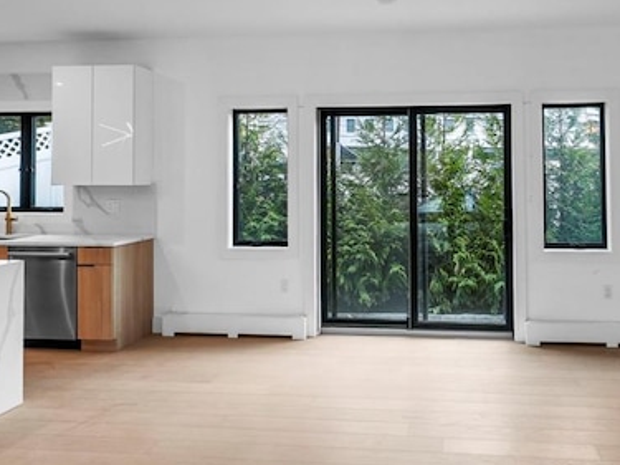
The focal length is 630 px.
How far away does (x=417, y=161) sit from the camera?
5.33 meters

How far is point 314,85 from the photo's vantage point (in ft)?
17.7

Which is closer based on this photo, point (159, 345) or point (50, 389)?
point (50, 389)

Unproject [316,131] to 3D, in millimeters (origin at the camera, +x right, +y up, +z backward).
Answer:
(69, 870, -5440)

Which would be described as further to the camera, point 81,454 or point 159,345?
point 159,345

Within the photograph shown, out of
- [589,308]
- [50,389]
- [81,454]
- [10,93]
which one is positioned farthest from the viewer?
[10,93]

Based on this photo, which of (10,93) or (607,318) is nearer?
(607,318)

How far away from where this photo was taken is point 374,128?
5.45 meters

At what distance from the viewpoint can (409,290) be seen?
5.39 meters

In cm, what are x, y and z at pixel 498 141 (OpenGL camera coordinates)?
(161, 78, -519)

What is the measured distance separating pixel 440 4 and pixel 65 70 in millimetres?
3129

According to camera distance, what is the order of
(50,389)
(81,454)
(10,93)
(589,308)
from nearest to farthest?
1. (81,454)
2. (50,389)
3. (589,308)
4. (10,93)

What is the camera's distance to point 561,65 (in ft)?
16.1

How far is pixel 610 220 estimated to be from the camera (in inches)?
189

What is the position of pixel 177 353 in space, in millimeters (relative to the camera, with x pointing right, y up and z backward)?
(-999, -929, -4996)

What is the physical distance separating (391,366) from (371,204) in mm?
1578

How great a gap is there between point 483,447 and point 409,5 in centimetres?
306

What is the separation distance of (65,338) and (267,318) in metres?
1.57

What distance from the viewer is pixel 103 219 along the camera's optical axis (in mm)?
5817

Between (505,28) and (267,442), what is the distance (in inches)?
146

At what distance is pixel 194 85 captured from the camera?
5609 mm

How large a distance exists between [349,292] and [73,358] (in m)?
2.23

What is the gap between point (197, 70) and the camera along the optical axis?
18.4ft
